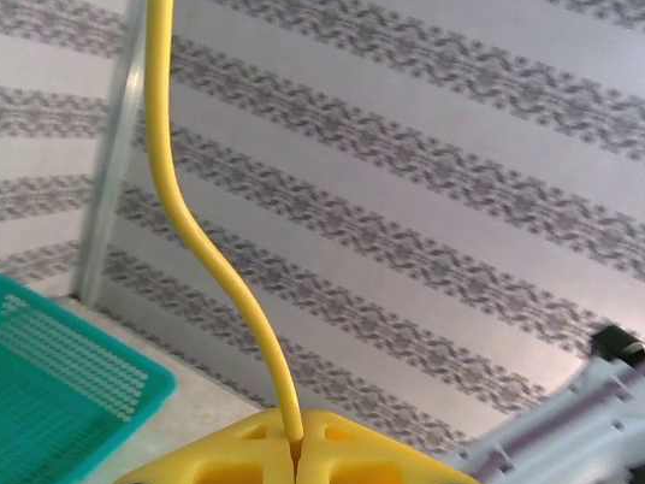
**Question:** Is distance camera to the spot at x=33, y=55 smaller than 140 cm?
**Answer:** yes

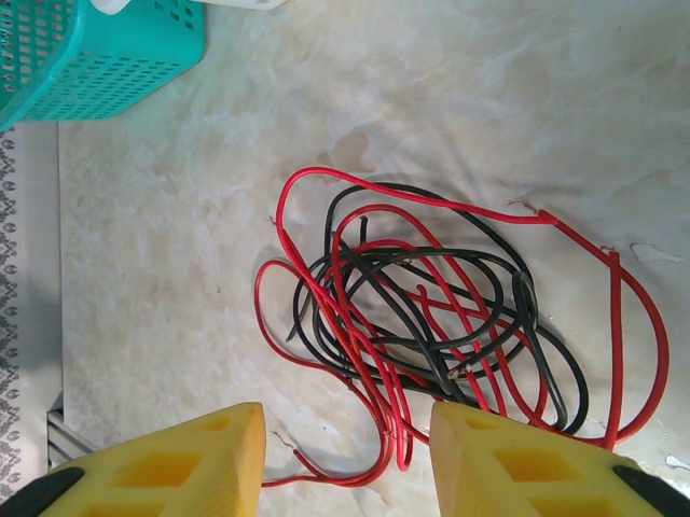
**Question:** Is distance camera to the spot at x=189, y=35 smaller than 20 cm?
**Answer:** no

